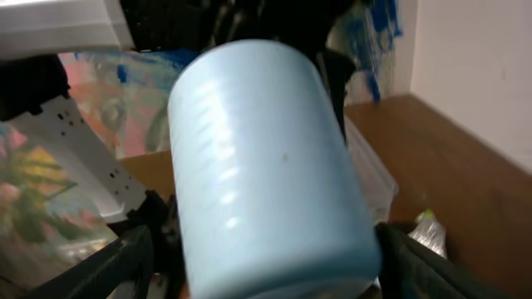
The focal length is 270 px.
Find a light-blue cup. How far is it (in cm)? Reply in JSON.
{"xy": [266, 166], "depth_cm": 7.7}
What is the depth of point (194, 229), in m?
0.08
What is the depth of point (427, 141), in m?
0.70
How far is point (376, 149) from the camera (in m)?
0.72
